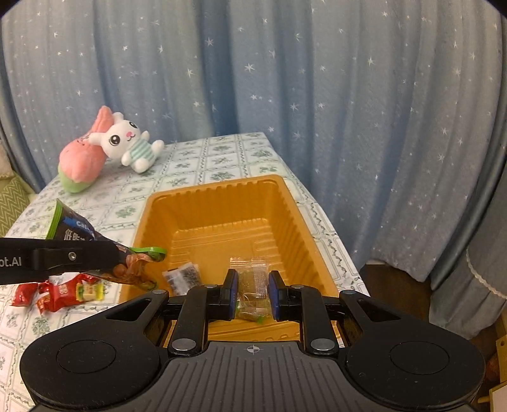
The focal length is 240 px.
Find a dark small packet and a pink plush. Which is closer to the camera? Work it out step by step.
Dark small packet: at (183, 276), depth: about 27.8 cm
Pink plush: at (82, 165), depth: about 45.7 cm
Comparison: 27.8 < 45.7
Closer to the camera: dark small packet
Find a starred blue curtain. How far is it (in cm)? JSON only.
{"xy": [317, 79], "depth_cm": 64.3}
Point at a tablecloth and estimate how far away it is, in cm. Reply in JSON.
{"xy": [221, 152], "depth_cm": 62.2}
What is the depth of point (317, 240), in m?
0.342
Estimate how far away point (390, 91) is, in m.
0.567
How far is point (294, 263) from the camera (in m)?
0.276
